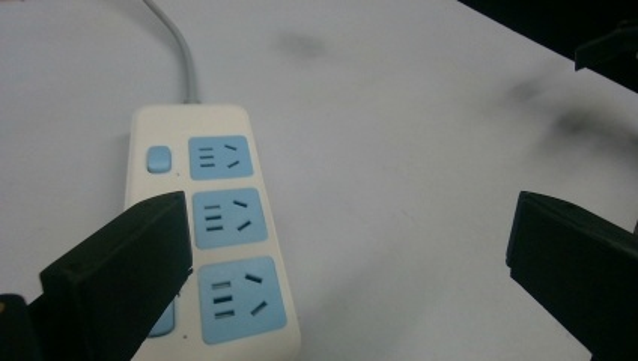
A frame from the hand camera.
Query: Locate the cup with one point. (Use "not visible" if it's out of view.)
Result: not visible
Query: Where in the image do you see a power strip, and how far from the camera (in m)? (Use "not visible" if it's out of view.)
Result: (206, 241), 0.157 m
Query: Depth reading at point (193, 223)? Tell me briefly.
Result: Roughly 0.162 m.
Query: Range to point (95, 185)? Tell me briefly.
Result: 0.195 m, roughly.
